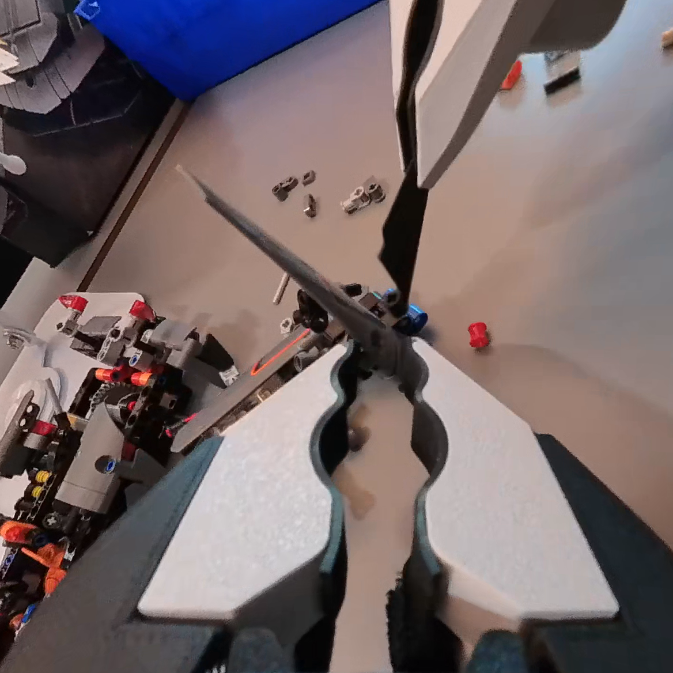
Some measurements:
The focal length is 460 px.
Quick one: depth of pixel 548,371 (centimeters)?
15.9
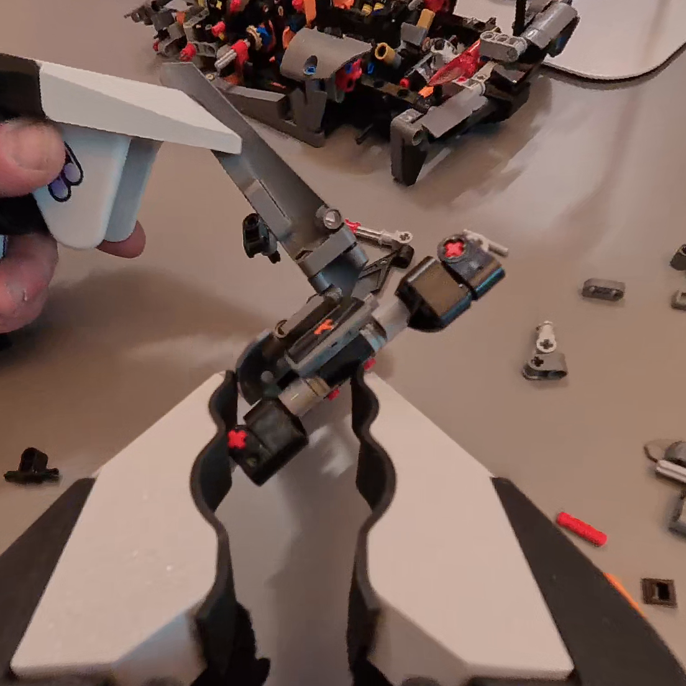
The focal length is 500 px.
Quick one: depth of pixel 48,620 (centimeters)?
5.8
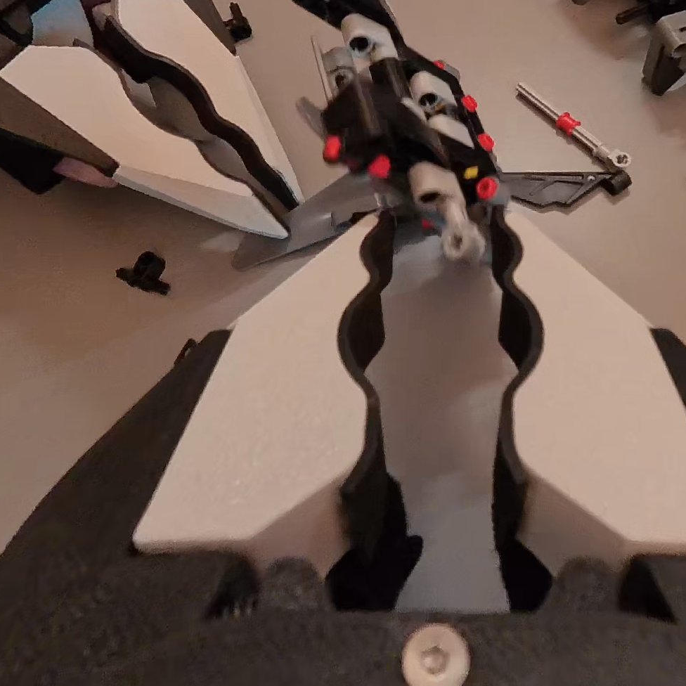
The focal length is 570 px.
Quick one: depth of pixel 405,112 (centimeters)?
12.7
